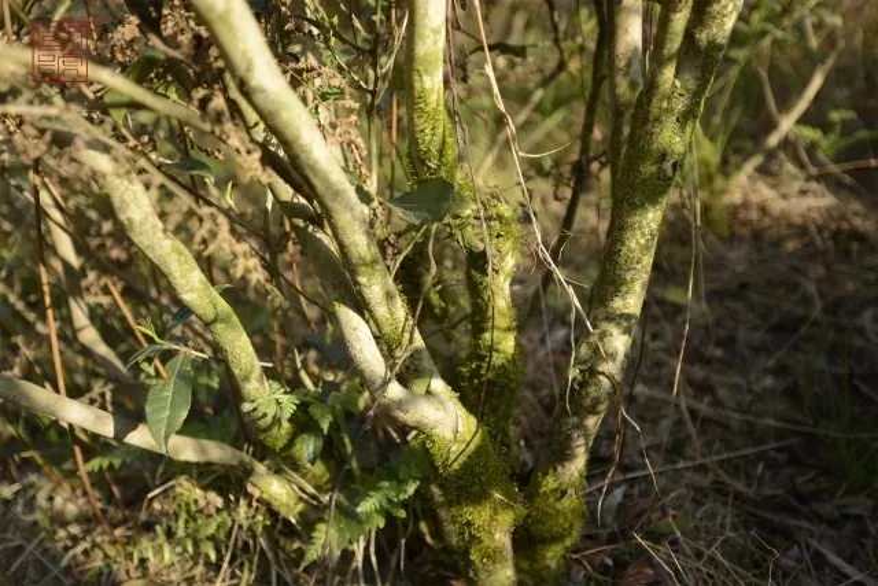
Give an estimate of the distance between point x=649, y=494 and the green leaf at x=170, y=401.
A: 0.570 meters
B: 1.111 meters
A: 0.570 meters
Tell me if the thin twig at x=59, y=362 is beyond 2 meters from the camera.
A: Yes
B: No
B: No
Range to the green leaf at x=170, y=401?
A: 1.497 meters
B: 0.906 meters
C: 0.548 meters
D: 0.332 meters
B: 0.906 meters
If I drew a straight line from point x=597, y=325 to the thin twig at x=59, y=362, how long would it be?
A: 0.917 meters
B: 0.475 meters
C: 0.246 meters
B: 0.475 meters
does point x=126, y=184 sit closer to the lens than point x=649, y=494 does
A: Yes
B: No
A: Yes
Let me know whether point x=597, y=325 is farther from the camera than 0.4 meters.
A: Yes
B: No
A: Yes
Roughly how far is point x=126, y=184 from point x=264, y=394 in the actual scene?
A: 0.227 meters
B: 0.148 meters
A: 0.227 meters
What's the depth to point x=264, y=394?
A: 0.962 meters
B: 4.311 meters
C: 2.036 meters
A: 0.962 meters
